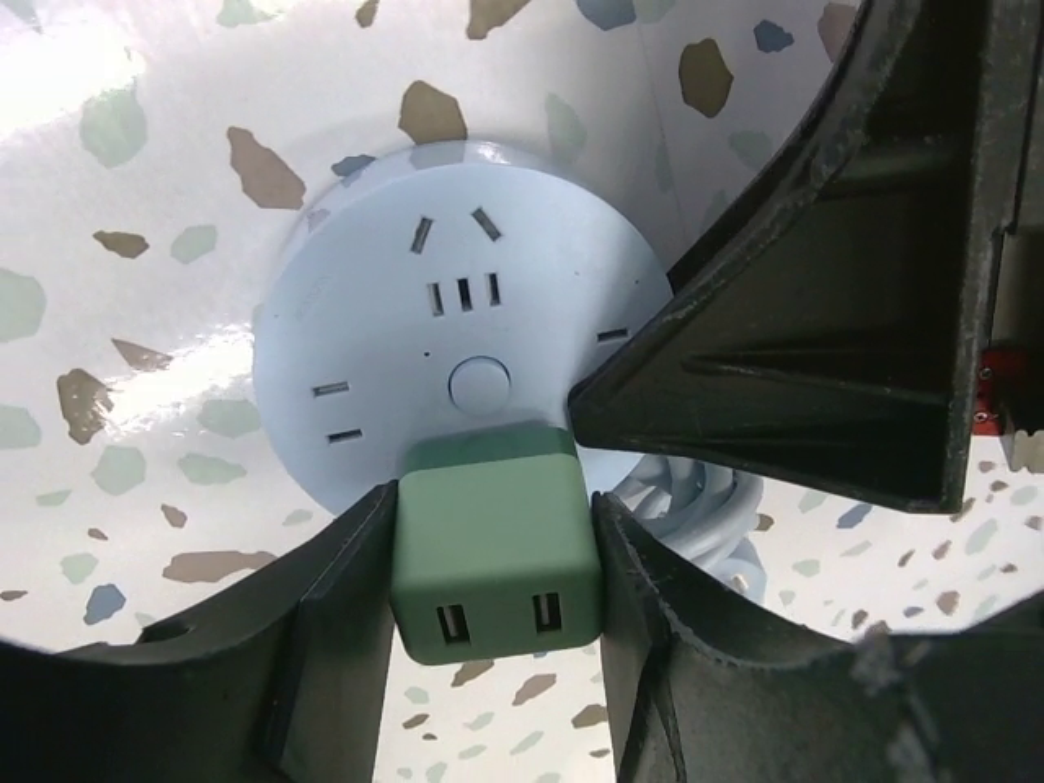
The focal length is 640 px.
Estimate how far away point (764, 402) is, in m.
0.13
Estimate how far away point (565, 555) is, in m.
0.12
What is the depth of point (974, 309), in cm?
9.3
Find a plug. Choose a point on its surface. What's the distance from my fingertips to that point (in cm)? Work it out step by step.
Where the fingertips would meet: at (497, 502), depth ≈ 14.8 cm
Plug: at (498, 570), depth ≈ 11.6 cm
Forward = object depth - fingertip depth = 11.6 - 14.8 = -3.2 cm
Right of the fingertips ≈ 0.2 cm
Down from the fingertips ≈ 0.7 cm
Total distance = √(forward² + right² + down²) = √((-3.2)² + 0.2² + 0.7²) = 3.3 cm
